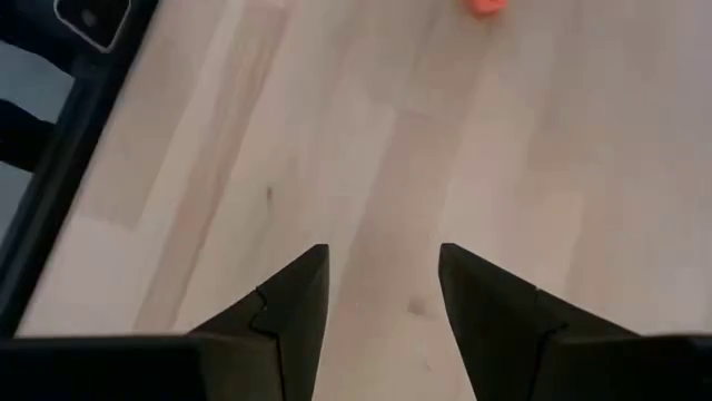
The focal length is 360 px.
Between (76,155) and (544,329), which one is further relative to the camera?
(76,155)

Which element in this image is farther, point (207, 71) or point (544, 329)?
point (207, 71)

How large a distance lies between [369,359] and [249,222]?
119 millimetres

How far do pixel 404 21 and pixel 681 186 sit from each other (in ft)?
0.734

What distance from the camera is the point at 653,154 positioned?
24.9 centimetres

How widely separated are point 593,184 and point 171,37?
313 mm

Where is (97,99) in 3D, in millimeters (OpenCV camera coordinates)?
(-177, -68, 246)

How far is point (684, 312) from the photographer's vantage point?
0.237 m

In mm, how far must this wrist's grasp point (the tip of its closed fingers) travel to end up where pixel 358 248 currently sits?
131

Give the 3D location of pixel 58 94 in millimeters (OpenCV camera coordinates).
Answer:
(-206, -73, 249)

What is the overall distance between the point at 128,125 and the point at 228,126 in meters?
0.070

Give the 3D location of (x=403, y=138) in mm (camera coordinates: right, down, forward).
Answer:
(33, -41, 248)

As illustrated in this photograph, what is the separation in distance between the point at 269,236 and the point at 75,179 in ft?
0.458

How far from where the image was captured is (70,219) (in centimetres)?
24.0

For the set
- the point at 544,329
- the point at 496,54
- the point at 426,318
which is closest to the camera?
the point at 544,329

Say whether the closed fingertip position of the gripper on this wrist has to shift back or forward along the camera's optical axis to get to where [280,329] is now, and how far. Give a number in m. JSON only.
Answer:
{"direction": "back", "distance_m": 0.050}

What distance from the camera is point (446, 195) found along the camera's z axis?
24.4 cm

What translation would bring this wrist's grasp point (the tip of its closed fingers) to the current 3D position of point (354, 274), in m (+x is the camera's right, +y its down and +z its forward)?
(-0.011, 0.031, 0.128)

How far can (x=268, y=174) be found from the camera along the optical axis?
9.63 inches

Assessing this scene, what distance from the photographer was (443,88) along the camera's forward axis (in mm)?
253

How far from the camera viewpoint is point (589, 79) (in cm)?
25.5

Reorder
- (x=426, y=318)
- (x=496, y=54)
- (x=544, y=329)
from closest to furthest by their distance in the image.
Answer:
(x=544, y=329) → (x=426, y=318) → (x=496, y=54)

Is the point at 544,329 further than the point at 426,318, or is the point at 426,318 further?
the point at 426,318

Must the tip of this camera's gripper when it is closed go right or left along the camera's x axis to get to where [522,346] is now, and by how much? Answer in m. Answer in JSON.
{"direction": "right", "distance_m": 0.020}

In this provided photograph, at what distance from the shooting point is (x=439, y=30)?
0.258m

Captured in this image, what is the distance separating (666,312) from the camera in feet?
0.776

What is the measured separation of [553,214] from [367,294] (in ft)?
0.448
